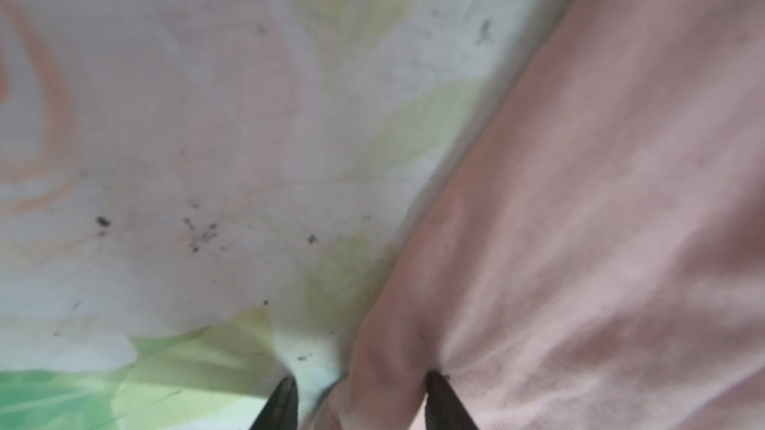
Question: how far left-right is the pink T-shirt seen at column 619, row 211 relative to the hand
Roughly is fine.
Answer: Estimate: 0.05 meters right.

